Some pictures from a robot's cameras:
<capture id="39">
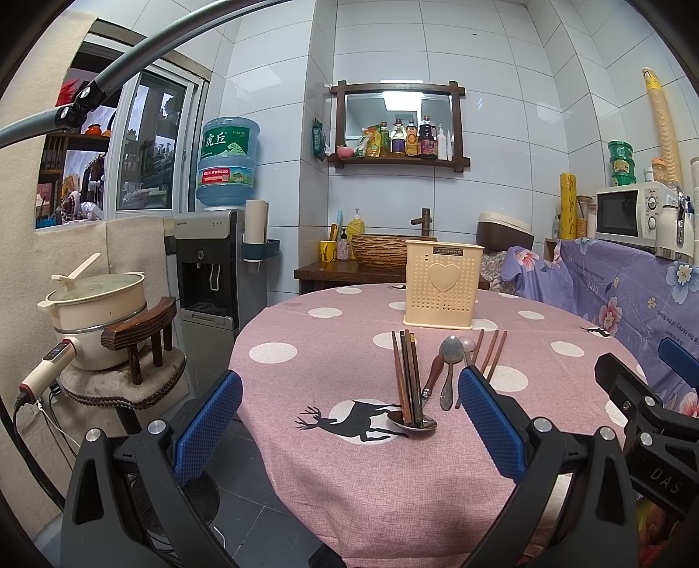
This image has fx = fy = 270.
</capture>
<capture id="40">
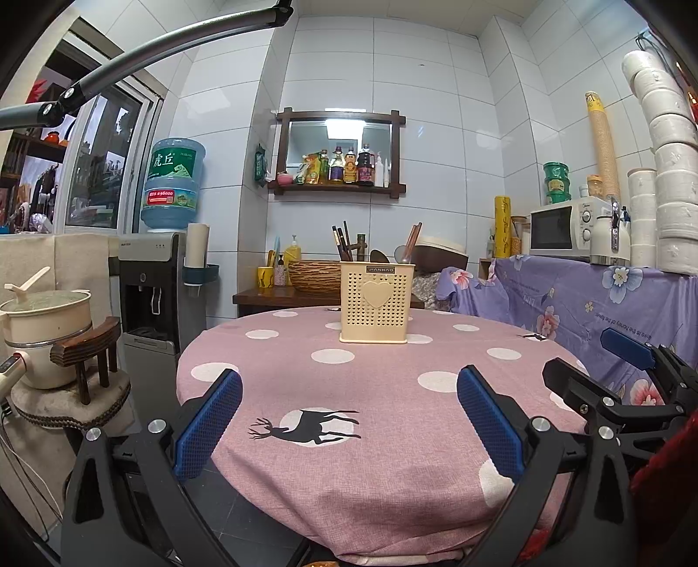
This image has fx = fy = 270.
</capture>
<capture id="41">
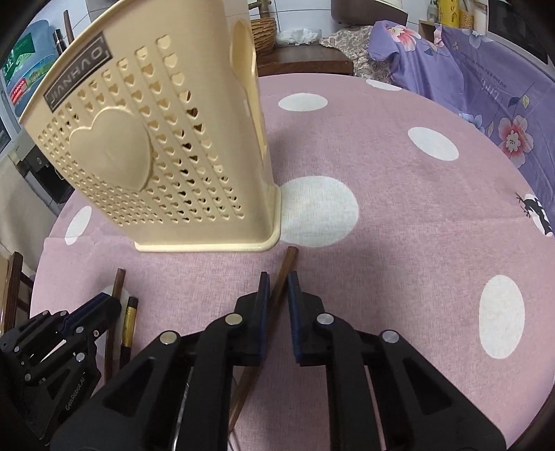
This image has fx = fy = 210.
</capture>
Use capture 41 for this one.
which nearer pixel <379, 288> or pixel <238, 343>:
pixel <238, 343>
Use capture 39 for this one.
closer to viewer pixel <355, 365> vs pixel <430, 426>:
pixel <430, 426>
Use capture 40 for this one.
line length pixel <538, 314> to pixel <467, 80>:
169.3cm
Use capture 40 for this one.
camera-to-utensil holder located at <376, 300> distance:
50.1cm
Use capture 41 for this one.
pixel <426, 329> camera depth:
9.6cm
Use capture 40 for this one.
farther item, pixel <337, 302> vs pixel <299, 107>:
pixel <299, 107>
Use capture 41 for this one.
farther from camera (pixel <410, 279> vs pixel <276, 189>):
pixel <276, 189>
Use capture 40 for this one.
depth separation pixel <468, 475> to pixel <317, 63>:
115.7cm
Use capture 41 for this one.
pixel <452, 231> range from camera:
12.8cm
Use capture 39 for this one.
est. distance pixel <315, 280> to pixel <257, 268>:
25.2cm
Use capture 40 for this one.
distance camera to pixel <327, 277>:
107.7cm
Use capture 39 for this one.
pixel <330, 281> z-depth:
111.2cm
